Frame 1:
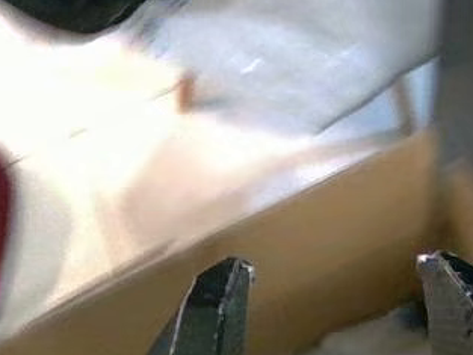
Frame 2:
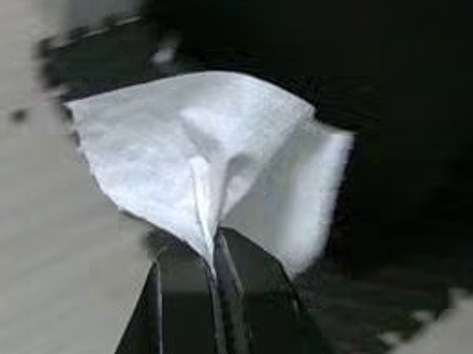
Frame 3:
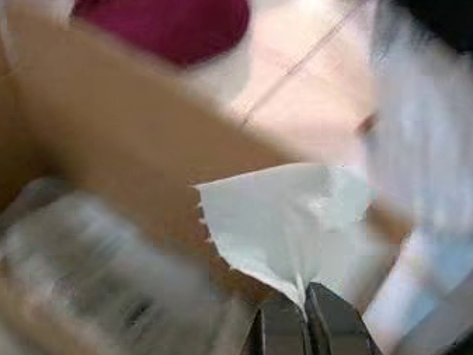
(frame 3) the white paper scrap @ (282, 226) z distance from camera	12 cm
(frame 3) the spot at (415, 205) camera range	73 cm
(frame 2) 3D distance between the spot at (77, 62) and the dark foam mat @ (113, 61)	5 cm
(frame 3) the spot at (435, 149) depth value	69 cm
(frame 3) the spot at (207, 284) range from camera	67 cm
